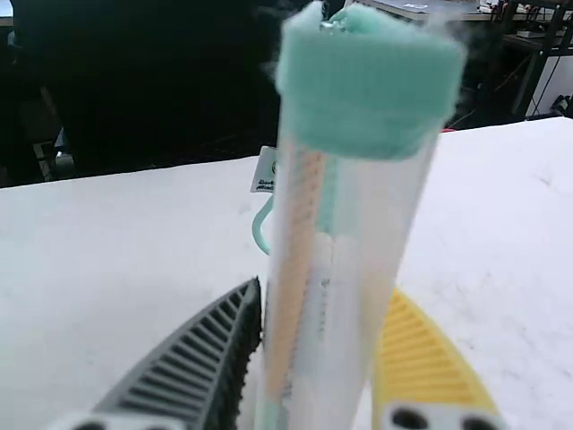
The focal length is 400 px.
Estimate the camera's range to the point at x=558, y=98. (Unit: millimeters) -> Its depth is about 2157 mm.
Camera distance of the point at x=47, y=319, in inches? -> Somewhere near 11.1 in.
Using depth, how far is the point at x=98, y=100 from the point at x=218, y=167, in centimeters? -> approx 27.4 cm
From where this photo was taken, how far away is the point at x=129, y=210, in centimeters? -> Depth: 39.1 cm.
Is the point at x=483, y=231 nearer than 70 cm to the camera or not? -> Yes.
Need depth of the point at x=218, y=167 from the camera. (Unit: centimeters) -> Its depth is about 46.4 cm.
